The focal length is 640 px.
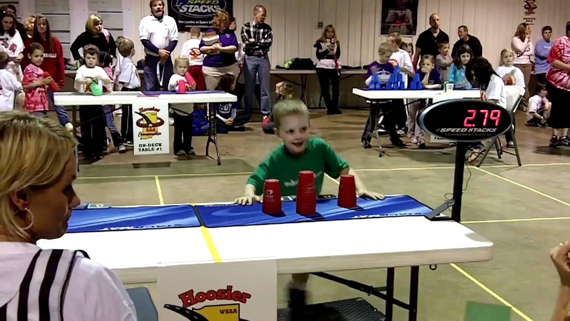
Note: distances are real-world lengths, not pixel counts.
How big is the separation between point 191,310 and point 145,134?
4.81 metres

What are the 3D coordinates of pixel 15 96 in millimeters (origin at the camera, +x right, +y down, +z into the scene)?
(-2912, -691, 6969)

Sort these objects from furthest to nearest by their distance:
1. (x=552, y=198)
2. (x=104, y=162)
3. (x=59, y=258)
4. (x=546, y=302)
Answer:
(x=104, y=162) → (x=552, y=198) → (x=546, y=302) → (x=59, y=258)

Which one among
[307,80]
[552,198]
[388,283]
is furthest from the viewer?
[307,80]

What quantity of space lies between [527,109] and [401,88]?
191 inches

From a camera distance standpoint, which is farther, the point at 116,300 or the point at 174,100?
the point at 174,100

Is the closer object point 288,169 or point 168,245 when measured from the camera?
point 168,245

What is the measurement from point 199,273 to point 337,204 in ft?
3.24

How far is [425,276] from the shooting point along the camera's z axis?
3.81 m

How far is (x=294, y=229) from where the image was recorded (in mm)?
2373

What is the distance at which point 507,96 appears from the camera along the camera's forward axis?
24.1 feet

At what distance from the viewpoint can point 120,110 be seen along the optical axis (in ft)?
36.2

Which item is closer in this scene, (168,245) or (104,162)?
(168,245)

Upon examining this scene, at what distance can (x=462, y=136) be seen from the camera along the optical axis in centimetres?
245

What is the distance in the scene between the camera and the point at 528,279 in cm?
378

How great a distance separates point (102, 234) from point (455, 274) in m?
2.33

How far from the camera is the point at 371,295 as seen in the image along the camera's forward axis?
11.7 feet

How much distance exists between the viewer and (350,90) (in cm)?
1352

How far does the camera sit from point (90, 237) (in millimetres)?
2242

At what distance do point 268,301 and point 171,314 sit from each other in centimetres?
29

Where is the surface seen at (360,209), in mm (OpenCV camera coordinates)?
(316, 203, 2680)

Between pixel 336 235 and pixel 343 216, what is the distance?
0.26 metres

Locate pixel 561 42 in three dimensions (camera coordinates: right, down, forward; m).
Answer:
(3.41, -1.45, 7.95)
